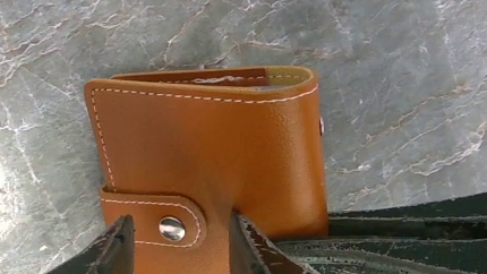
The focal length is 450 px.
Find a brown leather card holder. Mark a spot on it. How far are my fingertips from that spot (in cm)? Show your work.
Where the fingertips would meet: at (179, 230), depth ≈ 14.9 cm
Brown leather card holder: at (199, 146), depth ≈ 13.4 cm
Forward = object depth - fingertip depth = 13.4 - 14.9 = -1.5 cm
Right of the fingertips ≈ 0.6 cm
Down from the fingertips ≈ -2.7 cm
Distance = sqrt(forward^2 + right^2 + down^2) = sqrt((-1.5)^2 + 0.6^2 + (-2.7)^2) = 3.1 cm
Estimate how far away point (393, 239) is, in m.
0.126
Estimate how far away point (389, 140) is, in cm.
20.0
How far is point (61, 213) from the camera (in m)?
0.175
